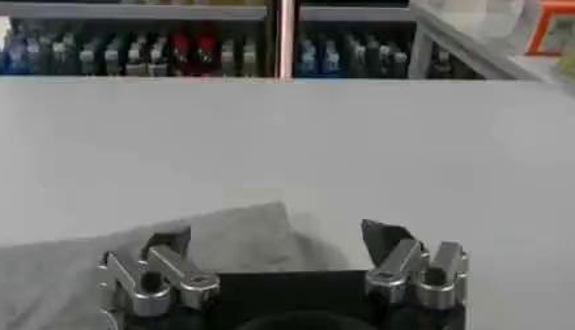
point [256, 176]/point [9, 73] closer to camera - point [256, 176]
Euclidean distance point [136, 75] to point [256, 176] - 105 cm
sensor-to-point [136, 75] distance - 131 cm
